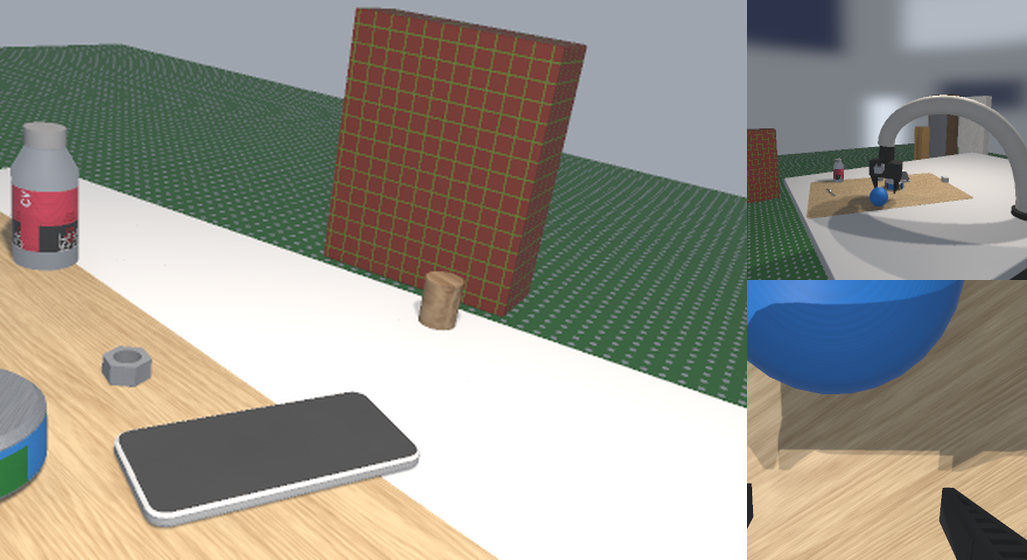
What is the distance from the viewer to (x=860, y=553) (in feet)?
0.481

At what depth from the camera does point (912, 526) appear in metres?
0.145

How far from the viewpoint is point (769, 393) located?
11.6 centimetres

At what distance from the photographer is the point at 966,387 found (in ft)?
0.416

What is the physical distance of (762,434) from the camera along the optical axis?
0.398ft

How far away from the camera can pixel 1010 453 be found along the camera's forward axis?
0.139 m

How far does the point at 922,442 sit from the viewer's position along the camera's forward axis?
132 millimetres

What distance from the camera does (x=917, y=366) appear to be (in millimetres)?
121

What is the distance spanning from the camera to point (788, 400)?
118 millimetres
